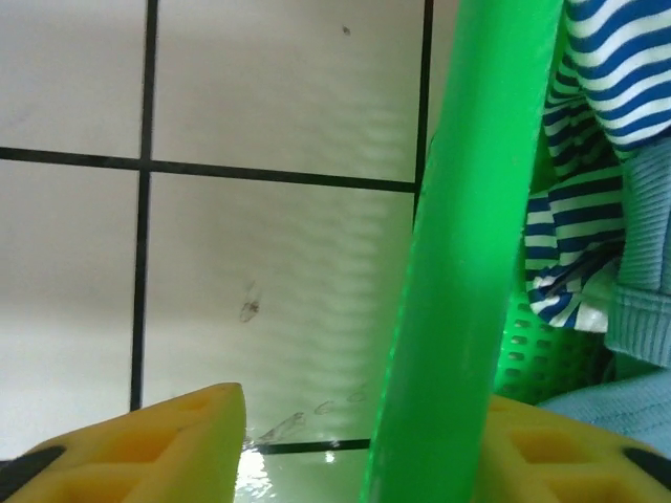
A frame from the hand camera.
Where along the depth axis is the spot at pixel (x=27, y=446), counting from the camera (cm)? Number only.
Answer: 13.4
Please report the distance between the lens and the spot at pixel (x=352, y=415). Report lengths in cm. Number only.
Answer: 15.8
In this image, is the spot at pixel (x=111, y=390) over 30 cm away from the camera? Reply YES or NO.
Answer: NO
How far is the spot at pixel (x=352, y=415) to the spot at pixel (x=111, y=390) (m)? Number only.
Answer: 0.086
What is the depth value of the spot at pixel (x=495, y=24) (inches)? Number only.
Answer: 2.4
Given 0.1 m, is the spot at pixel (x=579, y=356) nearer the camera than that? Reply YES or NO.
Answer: NO
